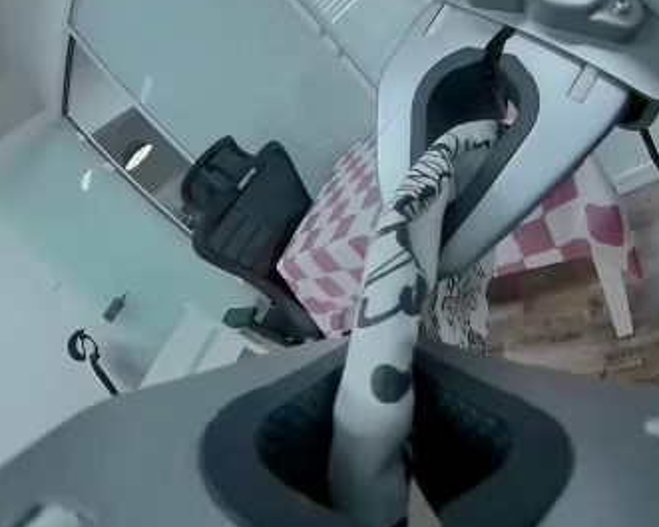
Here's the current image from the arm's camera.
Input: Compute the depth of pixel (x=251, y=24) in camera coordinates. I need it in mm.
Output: It's roughly 889 millimetres from the lens.
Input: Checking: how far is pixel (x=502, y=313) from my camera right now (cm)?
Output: About 108.8 centimetres.
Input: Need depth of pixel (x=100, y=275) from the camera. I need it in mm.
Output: 1965 millimetres from the camera.
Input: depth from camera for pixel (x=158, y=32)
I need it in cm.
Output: 103.5 centimetres or so.
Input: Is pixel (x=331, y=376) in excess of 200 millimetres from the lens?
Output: Nope.
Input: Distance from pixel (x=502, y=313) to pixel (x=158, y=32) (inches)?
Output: I get 76.6 inches.
